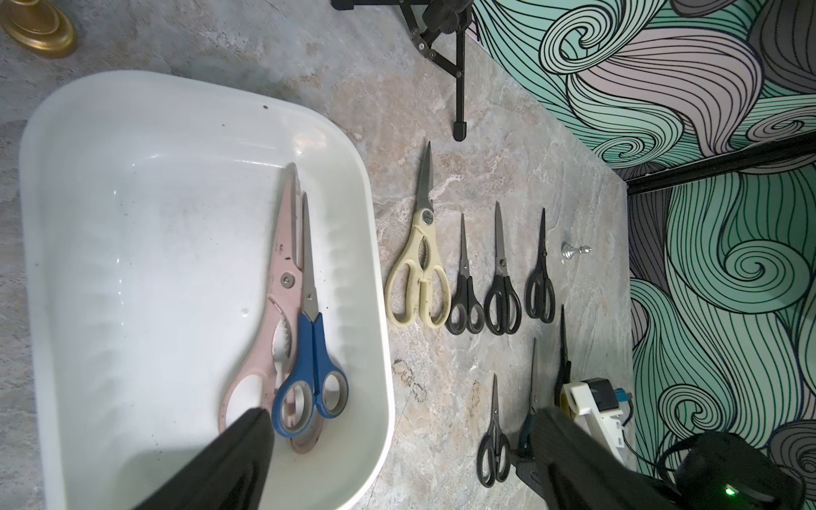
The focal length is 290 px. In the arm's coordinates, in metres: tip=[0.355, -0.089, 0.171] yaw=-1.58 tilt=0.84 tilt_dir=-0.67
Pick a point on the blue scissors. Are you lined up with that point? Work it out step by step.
Blue scissors: pixel (313, 369)
Going straight down, the gripper lands at: (291, 357)
Gap right in the image ~ 0.015 m
Gap up in the image ~ -0.009 m
Image right, in the arm's axes = (cos(yaw), sin(yaw)) = (cos(-1.58), sin(-1.58)) = (-0.009, -1.000)
Image up, in the arm's axes = (-sin(yaw), cos(yaw)) = (1.000, -0.009)
Move = gap right * image right + gap up * image up = 0.015 * (-0.009, -1.000) + (-0.009) * (1.000, -0.009) = (-0.009, -0.015) m
Target = tip + move = (0.355, -0.089) + (-0.009, -0.015) = (0.346, -0.104) m
Distance to move = sqrt((-0.009)**2 + (-0.015)**2) = 0.017 m
Lined up (within 0.02 m)? 0.017 < 0.02, so yes
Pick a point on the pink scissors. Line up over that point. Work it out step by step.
Pink scissors: pixel (284, 282)
Going straight down, the gripper lands at: (291, 357)
Gap right in the image ~ -0.007 m
Gap up in the image ~ 0.053 m
Image right, in the arm's axes = (cos(yaw), sin(yaw)) = (cos(-1.58), sin(-1.58)) = (-0.009, -1.000)
Image up, in the arm's axes = (-sin(yaw), cos(yaw)) = (1.000, -0.009)
Move = gap right * image right + gap up * image up = -0.007 * (-0.009, -1.000) + 0.053 * (1.000, -0.009) = (0.053, 0.007) m
Target = tip + move = (0.355, -0.089) + (0.053, 0.007) = (0.408, -0.082) m
Distance to move = sqrt(0.053**2 + 0.007**2) = 0.053 m
Already lined up (within 0.02 m)? 0.053 >= 0.02, so no
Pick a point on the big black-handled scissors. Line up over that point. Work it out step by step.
Big black-handled scissors: pixel (539, 294)
Going straight down, the gripper lands at: (291, 357)
Gap right in the image ~ 0.367 m
Gap up in the image ~ 0.053 m
Image right, in the arm's axes = (cos(yaw), sin(yaw)) = (cos(-1.58), sin(-1.58)) = (-0.009, -1.000)
Image up, in the arm's axes = (-sin(yaw), cos(yaw)) = (1.000, -0.009)
Move = gap right * image right + gap up * image up = 0.367 * (-0.009, -1.000) + 0.053 * (1.000, -0.009) = (0.050, -0.367) m
Target = tip + move = (0.355, -0.089) + (0.050, -0.367) = (0.405, -0.456) m
Distance to move = sqrt(0.050**2 + (-0.367)**2) = 0.370 m
Already lined up (within 0.02 m)? 0.370 >= 0.02, so no
